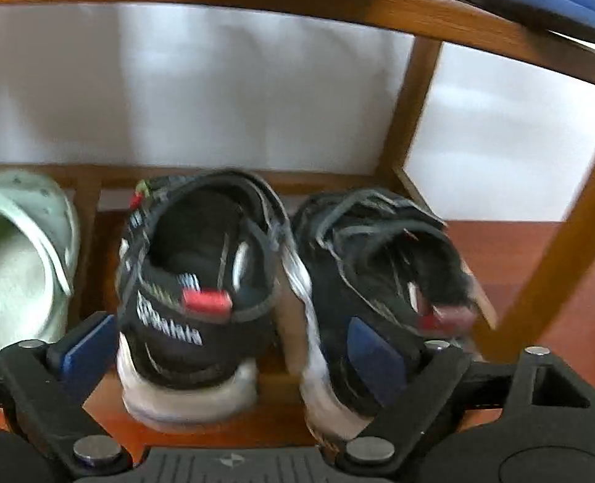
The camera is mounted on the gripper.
### The spot at <150, 434> closer than the spot at <37, 464>?
no

### The spot at <559, 12> closer than the spot at <386, 138>?
yes

### The spot at <352, 222> closer than the spot at <74, 229>?
yes

